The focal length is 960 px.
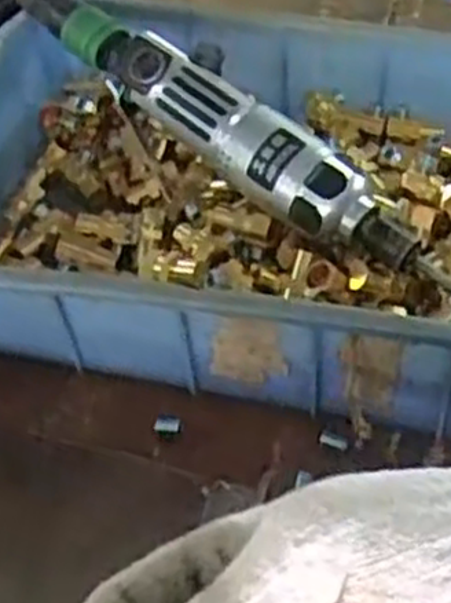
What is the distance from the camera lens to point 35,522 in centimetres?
40.0

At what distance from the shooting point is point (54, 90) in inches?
21.88

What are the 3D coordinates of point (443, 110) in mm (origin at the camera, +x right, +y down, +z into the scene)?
(119, -103, 508)

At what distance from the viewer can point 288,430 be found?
17.11 inches

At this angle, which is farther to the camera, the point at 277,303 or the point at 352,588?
the point at 277,303

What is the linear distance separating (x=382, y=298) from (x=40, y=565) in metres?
0.178

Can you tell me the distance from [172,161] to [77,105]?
7.6 centimetres

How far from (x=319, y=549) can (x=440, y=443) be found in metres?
0.183

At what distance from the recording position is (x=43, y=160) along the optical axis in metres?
0.535

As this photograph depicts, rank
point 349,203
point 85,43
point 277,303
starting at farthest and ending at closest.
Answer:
point 85,43
point 349,203
point 277,303

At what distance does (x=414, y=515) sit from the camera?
10.34 inches

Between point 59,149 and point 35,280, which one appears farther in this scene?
point 59,149

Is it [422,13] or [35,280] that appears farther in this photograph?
[422,13]

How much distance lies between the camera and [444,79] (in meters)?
0.497

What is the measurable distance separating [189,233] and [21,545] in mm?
162

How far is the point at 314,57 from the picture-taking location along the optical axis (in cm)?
51.0

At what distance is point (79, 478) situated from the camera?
411 millimetres

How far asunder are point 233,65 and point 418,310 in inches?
7.30

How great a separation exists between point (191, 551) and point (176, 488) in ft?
0.371

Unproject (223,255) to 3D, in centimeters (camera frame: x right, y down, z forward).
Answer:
(-0.1, -2.2, 45.4)

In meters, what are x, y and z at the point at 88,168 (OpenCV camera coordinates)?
(-0.076, -0.073, 0.527)

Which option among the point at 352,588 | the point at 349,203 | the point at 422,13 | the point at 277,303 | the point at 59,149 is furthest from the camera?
the point at 422,13

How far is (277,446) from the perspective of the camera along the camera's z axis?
43.3 centimetres
